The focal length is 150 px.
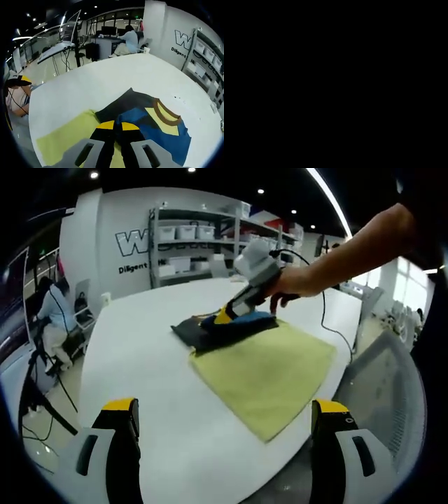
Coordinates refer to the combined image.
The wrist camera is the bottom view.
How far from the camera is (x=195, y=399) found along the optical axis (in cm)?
23.5

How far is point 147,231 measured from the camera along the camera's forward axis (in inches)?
72.28

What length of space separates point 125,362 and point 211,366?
0.713 ft

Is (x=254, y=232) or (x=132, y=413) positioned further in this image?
(x=254, y=232)

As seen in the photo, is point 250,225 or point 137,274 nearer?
point 137,274

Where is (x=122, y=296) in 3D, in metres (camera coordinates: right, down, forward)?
(-1.814, -0.675, 2.049)

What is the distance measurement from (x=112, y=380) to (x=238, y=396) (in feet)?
0.883

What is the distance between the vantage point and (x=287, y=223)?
385.9 cm

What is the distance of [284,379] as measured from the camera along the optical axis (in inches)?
10.84

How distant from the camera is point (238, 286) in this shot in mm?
1027

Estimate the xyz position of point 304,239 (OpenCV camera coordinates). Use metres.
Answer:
(3.173, -3.953, 4.542)

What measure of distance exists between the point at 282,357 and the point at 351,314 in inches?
29.46

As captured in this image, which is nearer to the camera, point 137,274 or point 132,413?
point 132,413

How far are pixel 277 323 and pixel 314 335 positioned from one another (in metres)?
0.137

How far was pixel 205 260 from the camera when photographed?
2.814 m

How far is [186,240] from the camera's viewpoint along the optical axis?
183.1 centimetres

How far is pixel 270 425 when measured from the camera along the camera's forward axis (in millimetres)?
191
